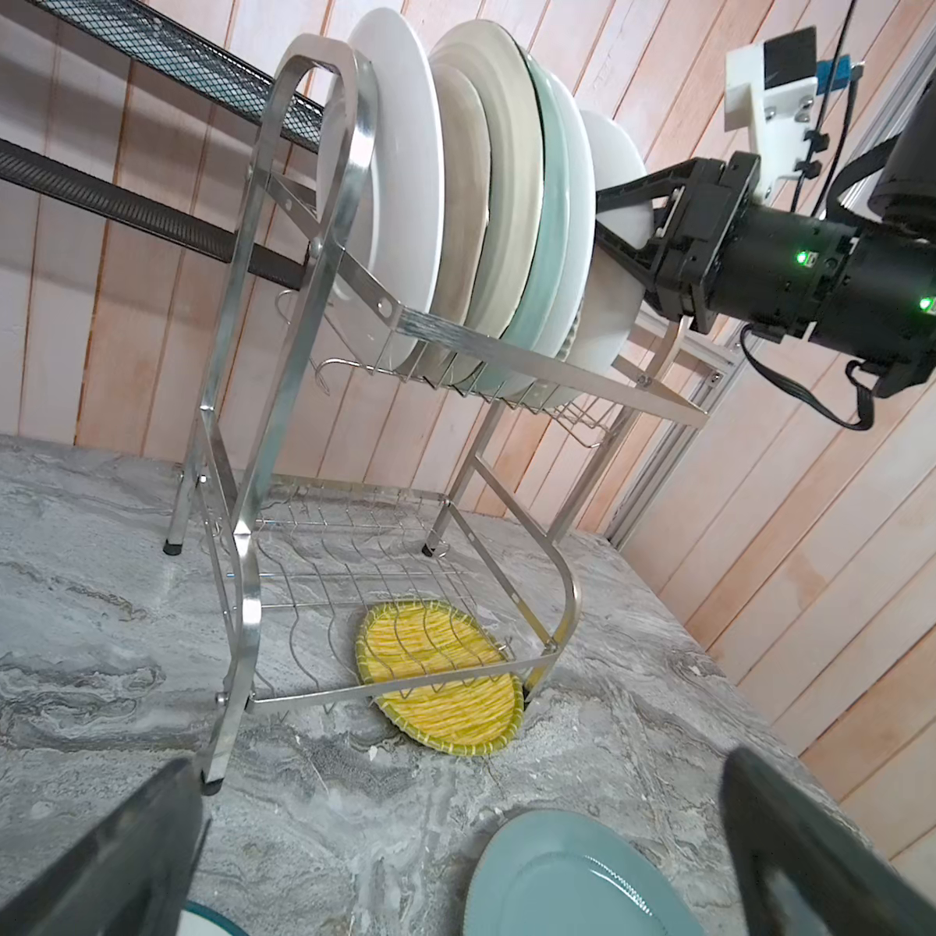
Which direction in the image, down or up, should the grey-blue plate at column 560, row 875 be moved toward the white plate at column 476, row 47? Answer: up
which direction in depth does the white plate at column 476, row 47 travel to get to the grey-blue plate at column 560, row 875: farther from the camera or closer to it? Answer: farther
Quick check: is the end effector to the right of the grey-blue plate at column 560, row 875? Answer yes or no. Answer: no
